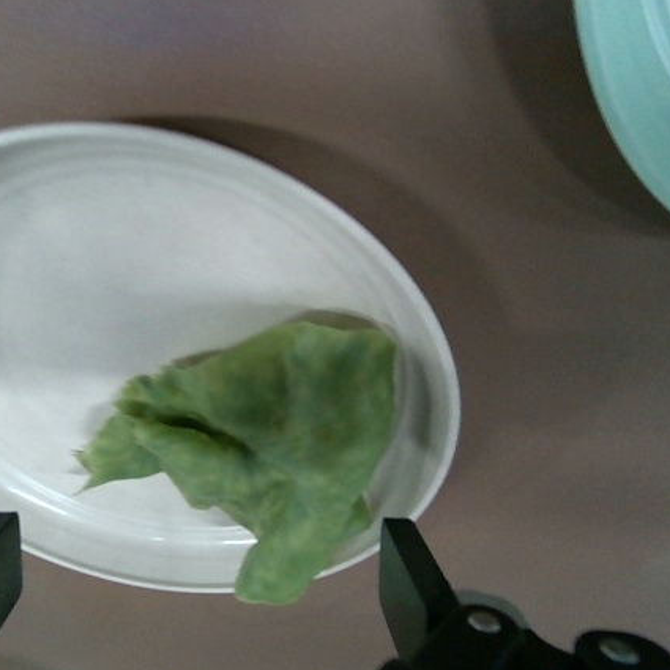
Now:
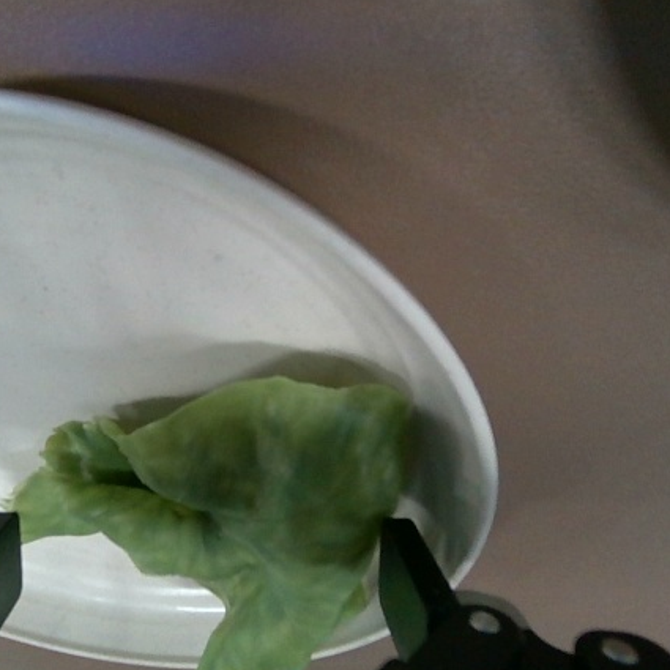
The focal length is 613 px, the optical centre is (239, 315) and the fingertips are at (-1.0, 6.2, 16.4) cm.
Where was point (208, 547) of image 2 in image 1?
[247, 470]
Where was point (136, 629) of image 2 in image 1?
[182, 563]
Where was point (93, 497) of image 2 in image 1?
[158, 431]
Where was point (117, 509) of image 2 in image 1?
[177, 440]
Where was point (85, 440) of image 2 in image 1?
[151, 390]
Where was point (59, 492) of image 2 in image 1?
[130, 430]
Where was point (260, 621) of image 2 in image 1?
[288, 525]
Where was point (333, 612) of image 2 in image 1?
[345, 511]
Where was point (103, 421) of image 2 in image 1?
[166, 371]
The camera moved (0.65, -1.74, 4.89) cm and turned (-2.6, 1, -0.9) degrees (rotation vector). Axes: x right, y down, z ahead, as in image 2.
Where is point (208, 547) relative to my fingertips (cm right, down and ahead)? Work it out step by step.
In image 1: (247, 470)
Lens distortion: small
Corrected for the turn = (247, 470) rotated by (2.6, -1, 0.9) degrees = (234, 441)
Disparity in y = 441 - 547 = -106 px
Pixels from centre = 441 - 315 = 126 px
Depth = (focal length * move down - pixels from centre * move ahead) / disparity = (613 * (-1.74) - 126 * 4.89) / (-106) = (-1066.62 - 616.14) / (-106) = -1682.76 / (-106) = 15.9 cm
Right of the camera = (x - centre x) * depth / focal length = (208 - 239) * 15.9 / 613 = -0.8 cm
Down from the camera = (y - centre y) * depth / focal length = (547 - 315) * 15.9 / 613 = 6.0 cm
From the fingertips = (right, down, depth) - fingertips = (-0.8, 6.0, 15.9) - (-1.0, 6.2, 16.4) = (0.2, -0.2, -0.5) cm
Is that point where the fingertips would close? yes
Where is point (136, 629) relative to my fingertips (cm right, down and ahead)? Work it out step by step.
In image 1: (182, 563)
Lens distortion: small
Corrected for the turn = (182, 563) rotated by (2.6, -1, 0.9) degrees = (169, 531)
Disparity in y = 531 - 629 = -98 px
Pixels from centre = 531 - 315 = 216 px
Depth = (focal length * move down - pixels from centre * move ahead) / disparity = (613 * (-1.74) - 216 * 4.89) / (-98) = (-1066.62 - 1056.24) / (-98) = -2122.86 / (-98) = 21.7 cm
Right of the camera = (x - centre x) * depth / focal length = (136 - 239) * 21.7 / 613 = -3.6 cm
Down from the camera = (y - centre y) * depth / focal length = (629 - 315) * 21.7 / 613 = 11.1 cm
From the fingertips = (right, down, depth) - fingertips = (-3.6, 11.1, 21.7) - (-1.0, 6.2, 16.4) = (-2.6, 4.9, 5.3) cm
Is that point where the fingertips would close? no
